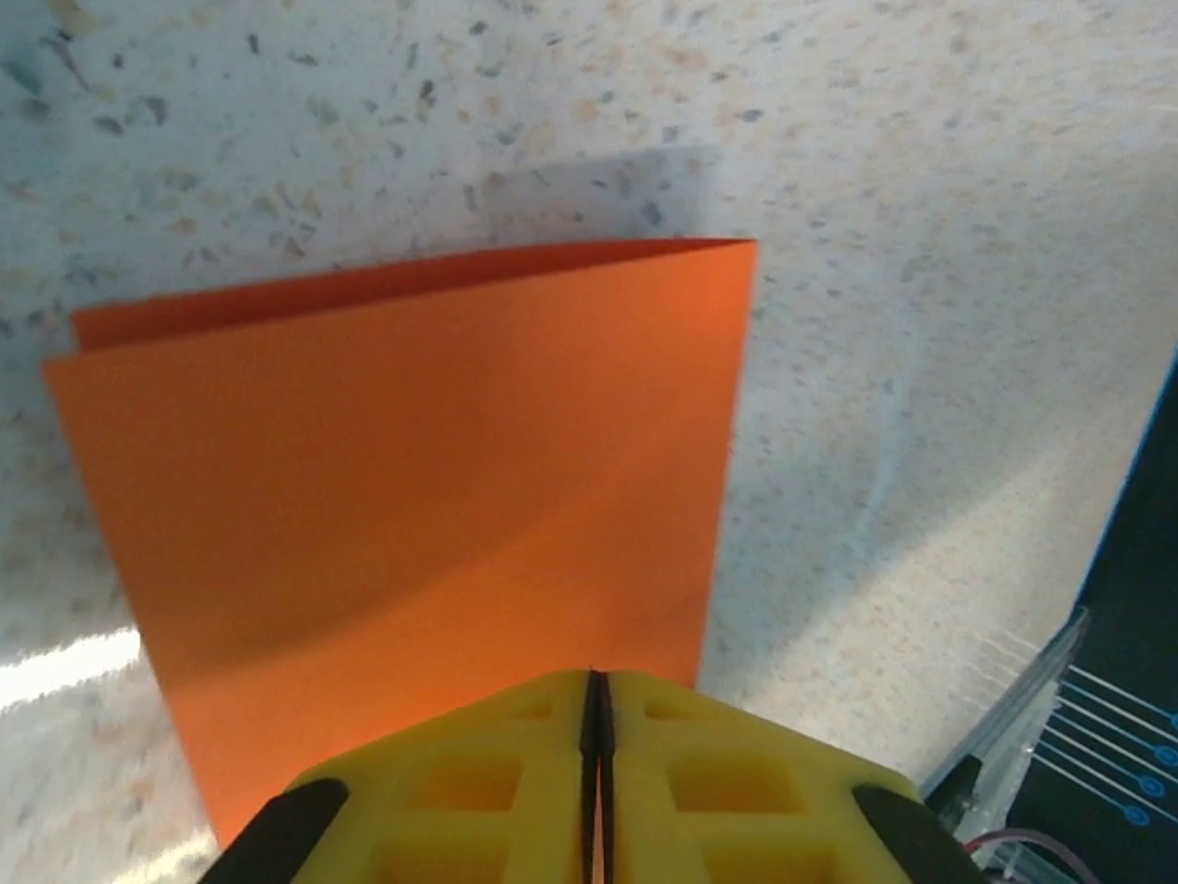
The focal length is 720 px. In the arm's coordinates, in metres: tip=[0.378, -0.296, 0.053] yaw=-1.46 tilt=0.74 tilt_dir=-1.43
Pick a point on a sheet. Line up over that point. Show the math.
Sheet: at (424, 459)
Spot straight below the gripper: (479, 603)
Gap right in the image ≈ -0.007 m
Gap up in the image ≈ 0.028 m
Image right, in the arm's axes = (cos(yaw), sin(yaw)) = (cos(-1.46), sin(-1.46)) = (0.111, -0.994)
Image up, in the arm's axes = (-sin(yaw), cos(yaw)) = (0.994, 0.111)
Move = gap right * image right + gap up * image up = -0.007 * (0.111, -0.994) + 0.028 * (0.994, 0.111) = (0.027, 0.010) m
Goal = tip + move = (0.378, -0.296) + (0.027, 0.010) = (0.405, -0.286) m
Distance to move = sqrt(0.027^2 + 0.010^2) = 0.029 m
Lined up already (within 0.02 m)? 0.029 >= 0.02, so no
